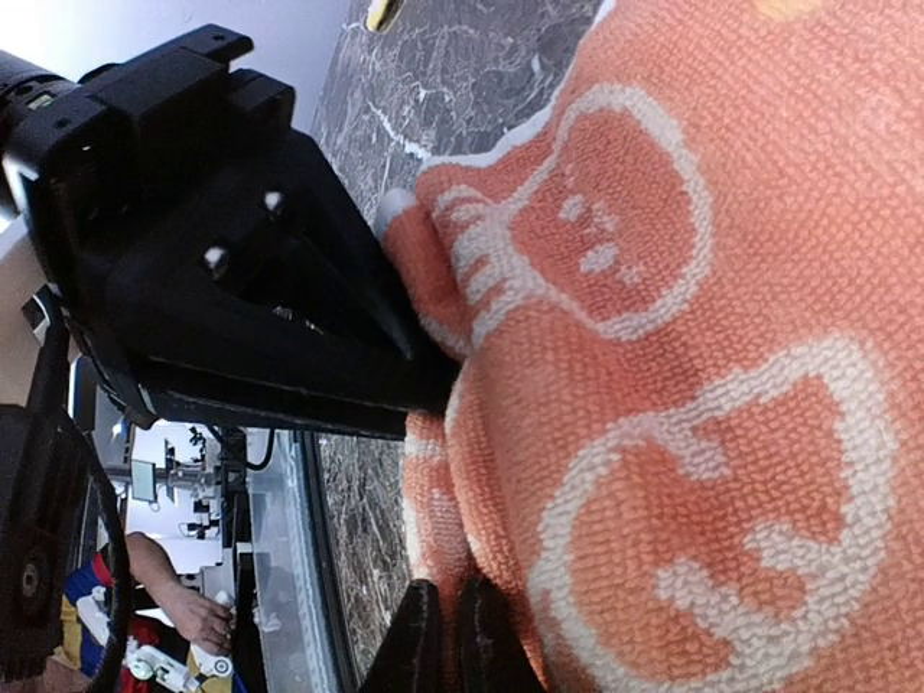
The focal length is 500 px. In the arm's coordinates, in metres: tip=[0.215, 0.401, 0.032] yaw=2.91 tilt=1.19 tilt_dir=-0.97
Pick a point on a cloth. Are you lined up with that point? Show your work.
Cloth: pixel (672, 282)
Going straight down, the gripper lands at: (477, 594)
Offset right in the image ≈ 0.052 m
Offset up in the image ≈ 0.052 m
Image right, in the arm's axes = (cos(yaw), sin(yaw)) = (cos(2.91), sin(2.91)) = (-0.973, 0.230)
Image up, in the arm's axes = (-sin(yaw), cos(yaw)) = (-0.230, -0.973)
Move = offset right * image right + offset up * image up = 0.052 * (-0.973, 0.230) + 0.052 * (-0.230, -0.973) = (-0.063, -0.039) m
Target = tip + move = (0.215, 0.401) + (-0.063, -0.039) = (0.152, 0.362) m
Distance to move = sqrt((-0.063)^2 + (-0.039)^2) = 0.074 m
Lined up (within 0.02 m)? 0.074 >= 0.02, so no
